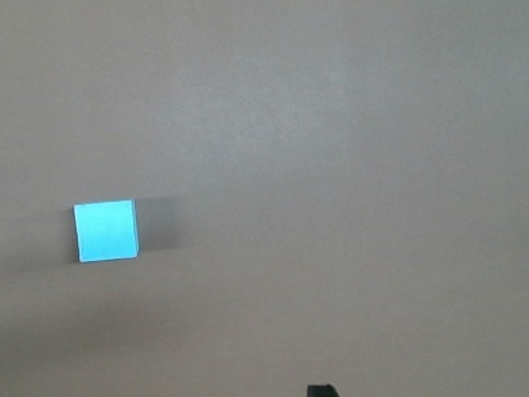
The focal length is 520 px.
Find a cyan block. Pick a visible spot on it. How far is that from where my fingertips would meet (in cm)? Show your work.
Where the fingertips would meet: at (156, 393), depth ≈ 16.4 cm
Cyan block: at (108, 236), depth ≈ 53.2 cm
Ahead = object depth − fingertip depth = 53.2 − 16.4 = 36.8 cm
Right of the fingertips ≈ -7.3 cm
Down from the fingertips ≈ -2.7 cm
Distance = √(ahead² + right² + down²) = √(36.8² + (-7.3)² + (-2.7)²) = 37.6 cm
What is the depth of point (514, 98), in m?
0.599
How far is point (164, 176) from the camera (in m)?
0.591
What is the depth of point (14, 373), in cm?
59.6
